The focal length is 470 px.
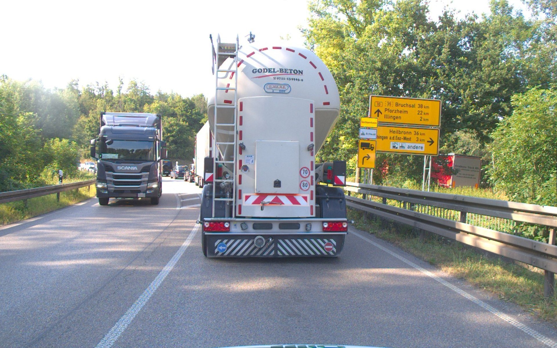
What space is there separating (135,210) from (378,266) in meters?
11.9

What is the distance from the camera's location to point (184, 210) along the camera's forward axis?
1715 centimetres

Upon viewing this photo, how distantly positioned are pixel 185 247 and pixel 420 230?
17.0 ft

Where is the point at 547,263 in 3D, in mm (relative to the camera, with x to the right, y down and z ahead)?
(3179, 1051, 5622)

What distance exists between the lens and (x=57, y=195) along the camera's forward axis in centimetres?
1933

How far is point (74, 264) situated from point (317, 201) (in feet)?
13.3

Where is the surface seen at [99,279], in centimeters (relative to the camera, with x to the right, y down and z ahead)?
(-255, 143, 650)

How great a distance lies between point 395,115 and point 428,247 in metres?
9.47

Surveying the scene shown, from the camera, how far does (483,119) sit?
2320cm

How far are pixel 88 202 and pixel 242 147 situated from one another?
51.6 feet

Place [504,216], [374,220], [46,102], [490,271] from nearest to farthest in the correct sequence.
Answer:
1. [490,271]
2. [504,216]
3. [374,220]
4. [46,102]

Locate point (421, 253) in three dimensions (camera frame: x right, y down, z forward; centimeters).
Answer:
(255, 145, 860)

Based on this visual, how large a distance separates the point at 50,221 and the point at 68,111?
125 feet

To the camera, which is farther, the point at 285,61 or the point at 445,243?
the point at 445,243

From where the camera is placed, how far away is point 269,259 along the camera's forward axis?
8053mm

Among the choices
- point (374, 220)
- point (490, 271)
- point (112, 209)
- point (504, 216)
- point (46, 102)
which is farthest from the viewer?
point (46, 102)

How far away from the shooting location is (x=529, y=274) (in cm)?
721

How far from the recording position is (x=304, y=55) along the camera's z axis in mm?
8312

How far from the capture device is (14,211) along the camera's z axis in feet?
47.1

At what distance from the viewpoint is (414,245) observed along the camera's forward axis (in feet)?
31.2

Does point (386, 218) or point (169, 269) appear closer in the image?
point (169, 269)

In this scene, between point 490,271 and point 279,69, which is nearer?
point 490,271

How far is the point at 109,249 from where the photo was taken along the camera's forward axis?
29.2ft
